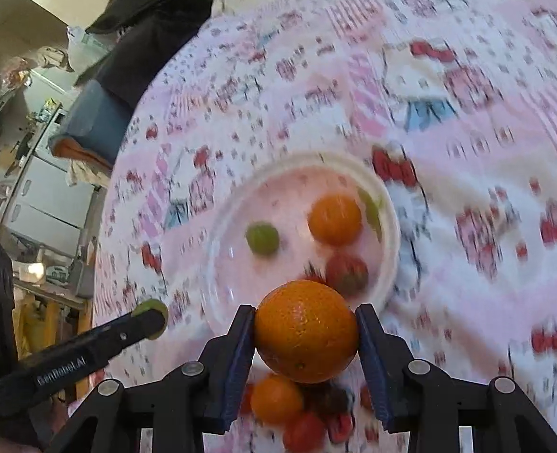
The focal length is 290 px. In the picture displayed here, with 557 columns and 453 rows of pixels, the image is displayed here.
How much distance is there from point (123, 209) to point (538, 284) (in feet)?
1.72

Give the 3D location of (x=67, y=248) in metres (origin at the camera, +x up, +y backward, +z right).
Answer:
(-0.170, -2.057, -1.828)

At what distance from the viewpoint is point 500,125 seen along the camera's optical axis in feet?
0.57

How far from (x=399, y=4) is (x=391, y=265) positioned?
14.17 inches

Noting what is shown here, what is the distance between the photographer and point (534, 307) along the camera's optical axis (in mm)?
126

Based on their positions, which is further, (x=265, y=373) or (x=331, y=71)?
(x=331, y=71)

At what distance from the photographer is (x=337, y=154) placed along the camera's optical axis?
0.830 feet

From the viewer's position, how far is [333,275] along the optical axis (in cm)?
20.9

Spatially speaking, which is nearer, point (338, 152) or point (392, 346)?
point (392, 346)

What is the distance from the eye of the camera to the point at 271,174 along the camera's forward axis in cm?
29.9

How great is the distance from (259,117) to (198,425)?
35.8 cm

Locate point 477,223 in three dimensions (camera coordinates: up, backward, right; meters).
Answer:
(0.003, -0.173, 0.140)

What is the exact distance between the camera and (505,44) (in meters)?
0.19

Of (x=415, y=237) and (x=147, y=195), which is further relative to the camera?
(x=147, y=195)

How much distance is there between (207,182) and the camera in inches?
13.99

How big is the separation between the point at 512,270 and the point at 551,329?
0.168 ft

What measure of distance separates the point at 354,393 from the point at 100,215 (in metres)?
2.48

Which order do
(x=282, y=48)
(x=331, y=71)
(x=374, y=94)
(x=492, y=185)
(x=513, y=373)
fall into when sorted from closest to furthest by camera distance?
(x=513, y=373)
(x=492, y=185)
(x=374, y=94)
(x=331, y=71)
(x=282, y=48)

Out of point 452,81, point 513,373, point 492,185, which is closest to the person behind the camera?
point 513,373

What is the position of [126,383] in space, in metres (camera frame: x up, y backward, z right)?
(-0.202, -0.310, -0.206)

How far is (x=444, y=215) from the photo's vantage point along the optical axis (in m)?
0.19

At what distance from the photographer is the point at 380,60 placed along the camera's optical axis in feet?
0.93

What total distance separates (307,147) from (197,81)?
1.154 feet
